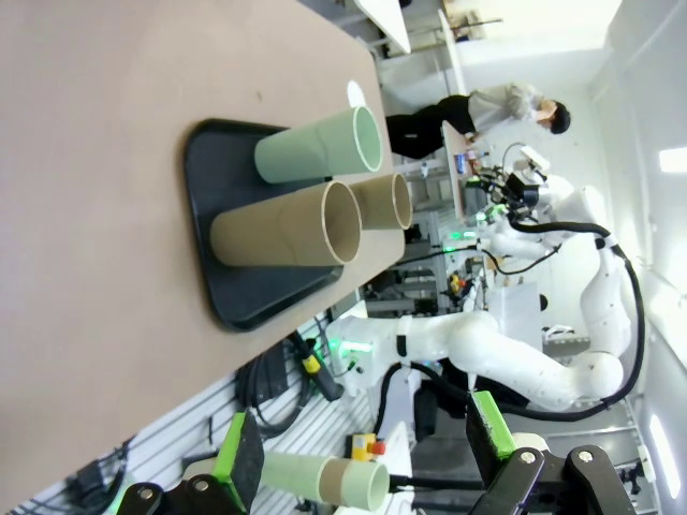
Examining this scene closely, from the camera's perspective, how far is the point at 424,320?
3.084 feet

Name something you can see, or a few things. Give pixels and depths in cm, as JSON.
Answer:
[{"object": "tray", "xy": [231, 311], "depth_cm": 46.1}, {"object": "worktop", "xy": [98, 215], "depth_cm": 30.6}]

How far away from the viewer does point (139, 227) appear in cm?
34.8

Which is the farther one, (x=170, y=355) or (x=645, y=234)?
(x=645, y=234)

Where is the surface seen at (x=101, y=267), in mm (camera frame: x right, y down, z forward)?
(-220, 3, 307)

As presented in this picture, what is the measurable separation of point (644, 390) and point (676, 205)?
187.8 cm

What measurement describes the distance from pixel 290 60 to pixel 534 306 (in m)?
2.174

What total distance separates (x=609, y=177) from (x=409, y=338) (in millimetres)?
4542

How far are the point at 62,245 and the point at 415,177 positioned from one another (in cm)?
227.0

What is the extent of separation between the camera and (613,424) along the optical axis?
9.980 feet

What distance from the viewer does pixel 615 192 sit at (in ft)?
12.453

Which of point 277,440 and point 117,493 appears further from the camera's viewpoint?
point 277,440

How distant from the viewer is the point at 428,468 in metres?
3.655

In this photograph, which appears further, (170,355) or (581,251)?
(581,251)

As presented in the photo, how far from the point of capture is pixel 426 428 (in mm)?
2392

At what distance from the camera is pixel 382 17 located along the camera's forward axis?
3.846 feet

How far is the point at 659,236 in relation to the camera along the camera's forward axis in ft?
9.116

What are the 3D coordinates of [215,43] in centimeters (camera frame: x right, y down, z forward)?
(-17.3, -29.7, 44.8)
